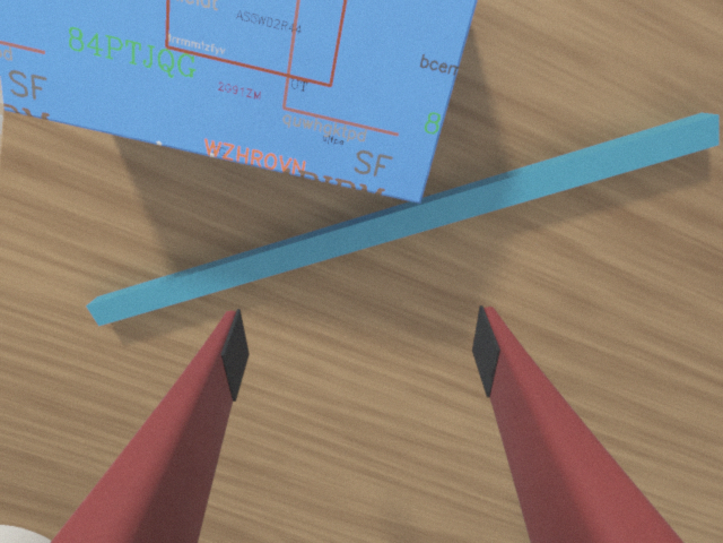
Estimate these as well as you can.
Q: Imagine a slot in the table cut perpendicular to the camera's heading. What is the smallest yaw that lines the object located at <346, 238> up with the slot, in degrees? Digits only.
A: 18
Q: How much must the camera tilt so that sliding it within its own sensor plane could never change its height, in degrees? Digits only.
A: 24
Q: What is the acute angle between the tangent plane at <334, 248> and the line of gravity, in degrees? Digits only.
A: 90
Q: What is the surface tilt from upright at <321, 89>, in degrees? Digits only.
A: 90
